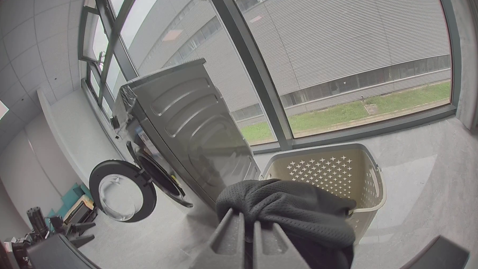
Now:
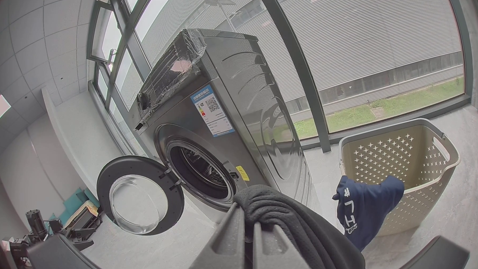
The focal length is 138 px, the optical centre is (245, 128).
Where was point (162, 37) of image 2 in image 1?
[144, 44]
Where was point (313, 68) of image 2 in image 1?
[274, 77]
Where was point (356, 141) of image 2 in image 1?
[287, 157]
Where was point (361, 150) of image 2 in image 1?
[293, 165]
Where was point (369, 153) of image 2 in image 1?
[303, 169]
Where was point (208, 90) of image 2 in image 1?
[140, 128]
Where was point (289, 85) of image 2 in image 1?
[252, 93]
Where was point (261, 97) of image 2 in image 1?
[193, 121]
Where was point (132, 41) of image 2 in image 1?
[118, 46]
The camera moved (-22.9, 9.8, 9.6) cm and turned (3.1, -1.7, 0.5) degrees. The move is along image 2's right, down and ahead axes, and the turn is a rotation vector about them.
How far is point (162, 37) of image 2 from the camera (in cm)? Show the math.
Match in image 1: (144, 44)
Lens distortion: too large to triangulate
Estimated depth ≈ 114.0 cm
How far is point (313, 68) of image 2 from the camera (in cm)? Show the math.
Match in image 1: (274, 77)
Lens distortion: too large to triangulate
Estimated depth ≈ 83.0 cm
